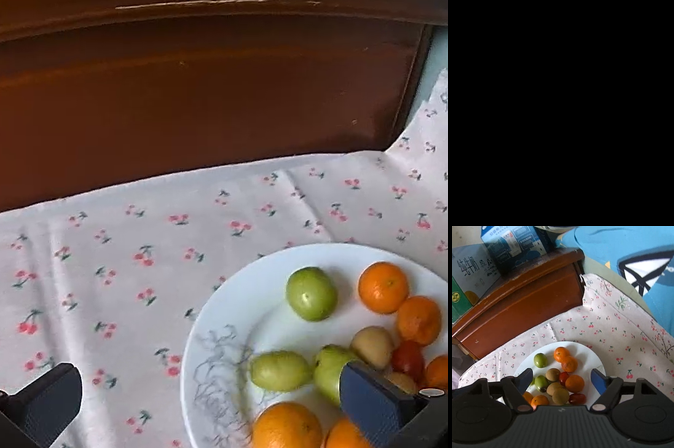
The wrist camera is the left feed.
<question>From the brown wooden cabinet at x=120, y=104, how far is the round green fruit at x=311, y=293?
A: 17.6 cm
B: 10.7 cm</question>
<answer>A: 17.6 cm</answer>
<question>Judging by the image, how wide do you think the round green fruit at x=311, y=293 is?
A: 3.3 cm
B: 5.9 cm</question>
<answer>A: 3.3 cm</answer>
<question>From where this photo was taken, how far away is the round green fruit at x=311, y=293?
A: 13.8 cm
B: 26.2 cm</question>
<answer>B: 26.2 cm</answer>
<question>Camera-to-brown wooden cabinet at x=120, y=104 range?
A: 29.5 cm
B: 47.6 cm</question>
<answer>A: 29.5 cm</answer>
